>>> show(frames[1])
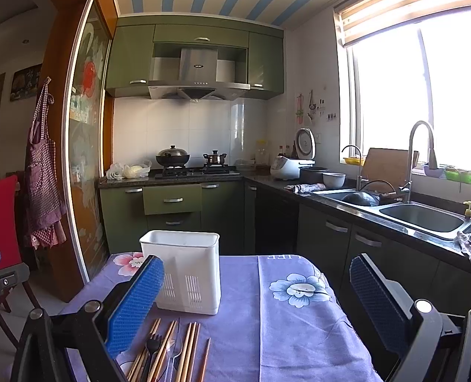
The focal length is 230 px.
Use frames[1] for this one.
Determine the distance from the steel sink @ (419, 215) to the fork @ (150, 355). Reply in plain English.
Looks like 1.157 m.

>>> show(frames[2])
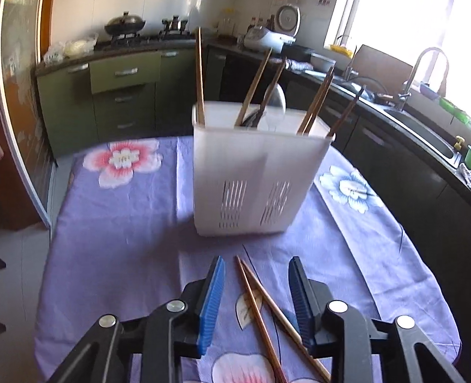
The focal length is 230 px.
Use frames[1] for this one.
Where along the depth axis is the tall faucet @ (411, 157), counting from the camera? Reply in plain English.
Depth: 0.883 m.

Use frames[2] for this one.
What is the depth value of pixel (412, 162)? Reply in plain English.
Around 0.585 m.

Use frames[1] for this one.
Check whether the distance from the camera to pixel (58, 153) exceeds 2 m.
Nope

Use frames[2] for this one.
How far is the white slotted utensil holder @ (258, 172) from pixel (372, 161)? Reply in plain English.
Just about 0.691 m.

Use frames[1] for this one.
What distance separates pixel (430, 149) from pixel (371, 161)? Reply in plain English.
About 0.604 m apart.

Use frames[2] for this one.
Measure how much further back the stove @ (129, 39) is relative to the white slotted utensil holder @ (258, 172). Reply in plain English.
Something like 1.091 m.

